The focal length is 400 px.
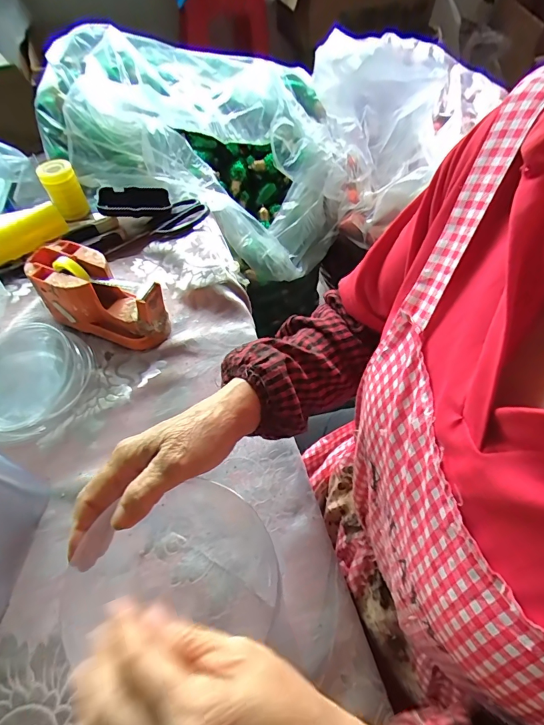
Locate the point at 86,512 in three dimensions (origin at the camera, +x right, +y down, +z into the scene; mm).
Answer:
(-119, 96, 256)

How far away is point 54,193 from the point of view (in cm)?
62.2

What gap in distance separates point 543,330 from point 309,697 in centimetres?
20.0

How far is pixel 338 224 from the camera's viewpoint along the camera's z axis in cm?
86.5

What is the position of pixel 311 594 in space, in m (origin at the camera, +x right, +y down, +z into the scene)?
(0.036, 0.209, 0.359)

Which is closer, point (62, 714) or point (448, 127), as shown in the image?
point (62, 714)

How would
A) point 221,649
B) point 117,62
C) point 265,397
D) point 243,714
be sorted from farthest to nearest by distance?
point 117,62, point 265,397, point 221,649, point 243,714

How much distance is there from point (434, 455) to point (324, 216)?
0.789 m

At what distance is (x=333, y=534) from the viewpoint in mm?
433

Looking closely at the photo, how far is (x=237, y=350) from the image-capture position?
337 mm

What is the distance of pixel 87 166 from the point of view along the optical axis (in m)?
0.692

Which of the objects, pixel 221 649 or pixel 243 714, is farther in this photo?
pixel 221 649

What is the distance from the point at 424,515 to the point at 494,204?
169 millimetres

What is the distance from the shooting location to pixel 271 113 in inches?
33.15

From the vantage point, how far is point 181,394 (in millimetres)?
477

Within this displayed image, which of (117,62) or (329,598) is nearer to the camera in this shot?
(329,598)

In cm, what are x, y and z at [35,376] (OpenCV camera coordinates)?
(-29.4, 1.7, 49.6)

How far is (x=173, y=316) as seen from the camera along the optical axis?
544 mm

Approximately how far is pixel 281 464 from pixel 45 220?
1.683 feet

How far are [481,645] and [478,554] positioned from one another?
0.041 metres

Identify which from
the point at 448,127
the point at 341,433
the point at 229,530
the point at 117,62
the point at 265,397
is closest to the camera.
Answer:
the point at 265,397

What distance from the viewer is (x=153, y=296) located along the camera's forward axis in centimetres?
46.5

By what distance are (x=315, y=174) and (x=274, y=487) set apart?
0.684 metres
